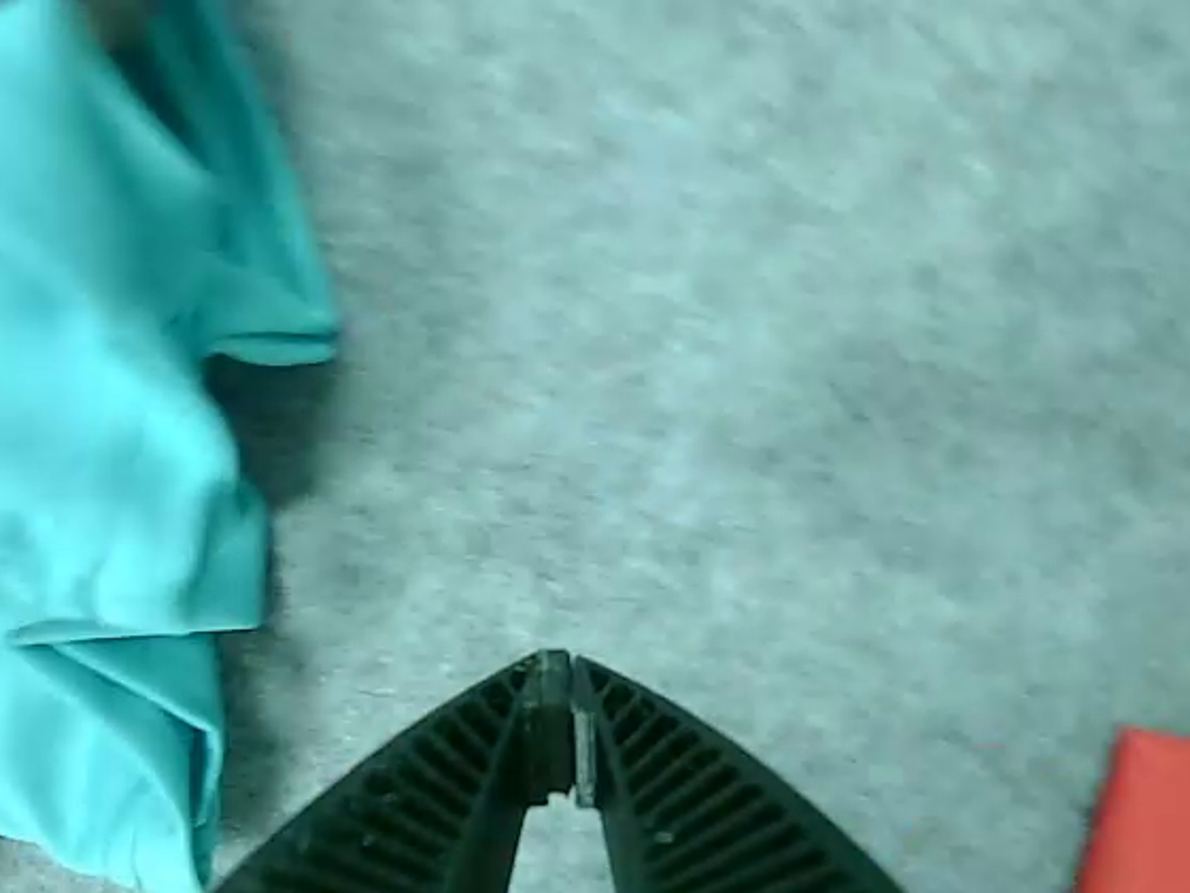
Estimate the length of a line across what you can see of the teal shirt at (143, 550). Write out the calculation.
Physical size ≈ 15.5 cm
Edges: (143, 45), (143, 887)
Apparent size = 887 - 45 = 842 px
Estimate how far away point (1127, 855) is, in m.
0.203
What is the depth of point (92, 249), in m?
0.125
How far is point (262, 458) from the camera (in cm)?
18.9
